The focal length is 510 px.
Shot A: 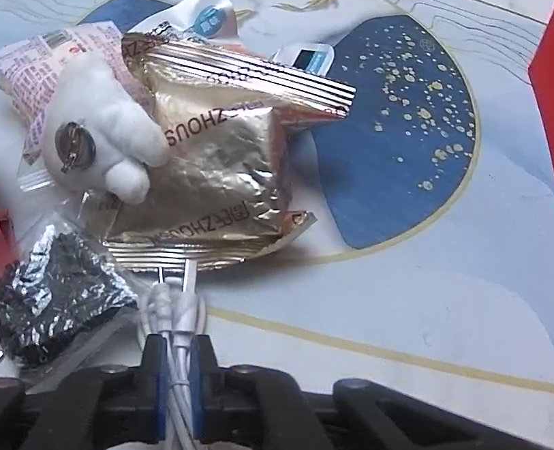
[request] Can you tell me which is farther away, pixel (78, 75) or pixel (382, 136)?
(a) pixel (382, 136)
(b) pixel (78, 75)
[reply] a
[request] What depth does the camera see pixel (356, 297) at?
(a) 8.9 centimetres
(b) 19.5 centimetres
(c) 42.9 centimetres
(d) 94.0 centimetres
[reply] b
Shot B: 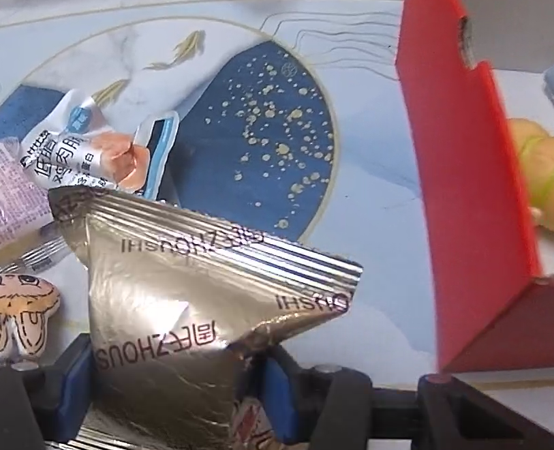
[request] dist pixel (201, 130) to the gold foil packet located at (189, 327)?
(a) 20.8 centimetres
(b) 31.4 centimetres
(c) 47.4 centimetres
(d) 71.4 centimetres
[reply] a
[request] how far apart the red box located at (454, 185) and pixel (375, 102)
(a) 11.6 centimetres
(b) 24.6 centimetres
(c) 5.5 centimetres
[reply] a
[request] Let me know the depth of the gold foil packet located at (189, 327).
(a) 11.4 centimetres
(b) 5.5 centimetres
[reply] a
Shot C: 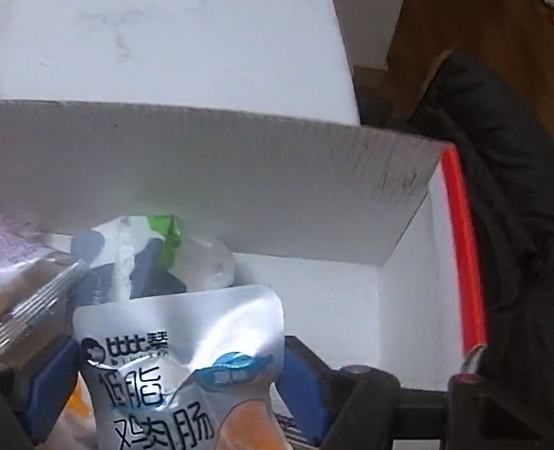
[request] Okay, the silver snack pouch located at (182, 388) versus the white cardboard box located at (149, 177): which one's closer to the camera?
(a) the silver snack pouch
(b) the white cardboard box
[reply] a
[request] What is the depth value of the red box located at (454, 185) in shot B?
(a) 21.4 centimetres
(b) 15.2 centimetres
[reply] a
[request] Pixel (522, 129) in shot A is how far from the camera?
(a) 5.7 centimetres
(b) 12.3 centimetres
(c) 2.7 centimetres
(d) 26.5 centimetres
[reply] d
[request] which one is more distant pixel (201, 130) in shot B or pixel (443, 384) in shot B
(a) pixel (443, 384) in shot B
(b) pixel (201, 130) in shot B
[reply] b
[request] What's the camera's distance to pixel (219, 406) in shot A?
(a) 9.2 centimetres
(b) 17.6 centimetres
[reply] a
